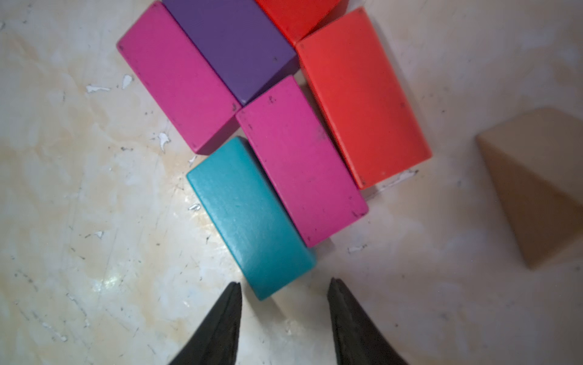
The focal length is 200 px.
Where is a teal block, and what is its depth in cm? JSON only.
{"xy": [249, 214], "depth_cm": 8.6}
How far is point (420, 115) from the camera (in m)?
0.090
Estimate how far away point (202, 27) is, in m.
0.086
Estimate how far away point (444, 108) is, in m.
0.088
